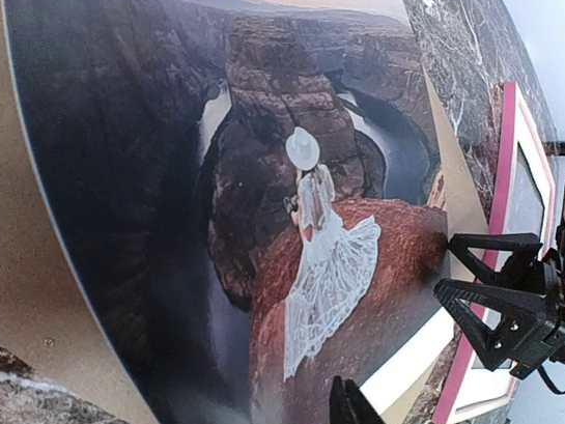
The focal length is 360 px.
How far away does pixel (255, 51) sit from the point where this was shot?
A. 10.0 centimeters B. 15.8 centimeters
B
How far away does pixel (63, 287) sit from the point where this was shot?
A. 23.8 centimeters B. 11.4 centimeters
B
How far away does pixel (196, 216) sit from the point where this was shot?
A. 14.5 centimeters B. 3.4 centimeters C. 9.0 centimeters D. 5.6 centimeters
A
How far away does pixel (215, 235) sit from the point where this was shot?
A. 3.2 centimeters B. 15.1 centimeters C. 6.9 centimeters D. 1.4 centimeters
B
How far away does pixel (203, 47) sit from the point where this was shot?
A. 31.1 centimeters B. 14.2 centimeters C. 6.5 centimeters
B
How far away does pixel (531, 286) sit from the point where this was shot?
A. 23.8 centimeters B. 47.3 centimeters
A
